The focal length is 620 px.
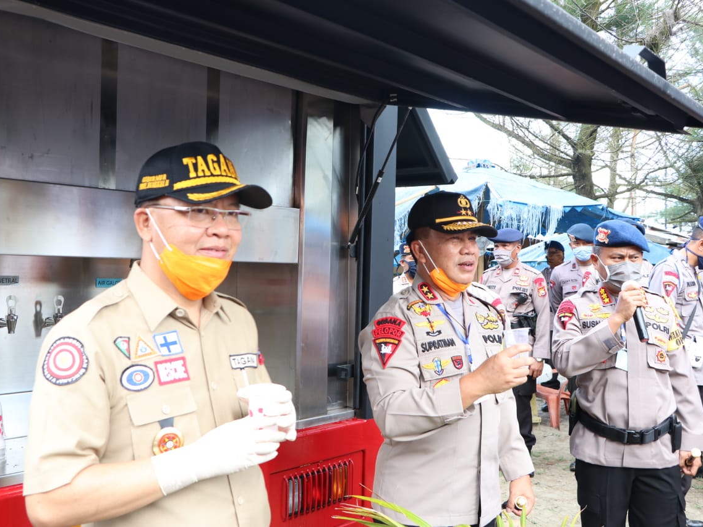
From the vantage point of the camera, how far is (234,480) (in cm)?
182

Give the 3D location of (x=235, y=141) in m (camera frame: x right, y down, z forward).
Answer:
(-0.59, -0.62, 3.18)

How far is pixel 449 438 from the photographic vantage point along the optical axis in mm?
2484

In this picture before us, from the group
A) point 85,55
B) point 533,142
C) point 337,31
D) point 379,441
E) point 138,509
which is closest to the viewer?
point 138,509

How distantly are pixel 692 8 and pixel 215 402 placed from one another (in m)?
10.1

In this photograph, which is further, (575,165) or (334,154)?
(575,165)

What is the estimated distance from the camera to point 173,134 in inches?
119

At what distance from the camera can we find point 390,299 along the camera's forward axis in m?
2.78

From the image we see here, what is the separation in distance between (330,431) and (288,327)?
1.89ft

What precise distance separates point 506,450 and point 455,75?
5.31 feet

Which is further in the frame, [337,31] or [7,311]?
[7,311]

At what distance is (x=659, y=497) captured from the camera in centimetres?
317

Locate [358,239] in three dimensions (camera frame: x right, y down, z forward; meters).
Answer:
(0.04, -0.13, 3.45)

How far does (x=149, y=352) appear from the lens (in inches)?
68.8

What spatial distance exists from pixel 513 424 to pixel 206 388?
1.51 m

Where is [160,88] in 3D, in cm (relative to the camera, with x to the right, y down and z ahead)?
(-91, -83, 295)

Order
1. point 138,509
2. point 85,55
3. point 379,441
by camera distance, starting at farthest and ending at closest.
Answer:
point 379,441, point 85,55, point 138,509

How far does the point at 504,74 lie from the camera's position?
2.53 meters

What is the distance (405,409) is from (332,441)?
0.93 meters

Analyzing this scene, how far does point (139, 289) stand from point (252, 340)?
0.44 m

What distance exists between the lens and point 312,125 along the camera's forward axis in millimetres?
3296

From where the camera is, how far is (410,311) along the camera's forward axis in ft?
8.67
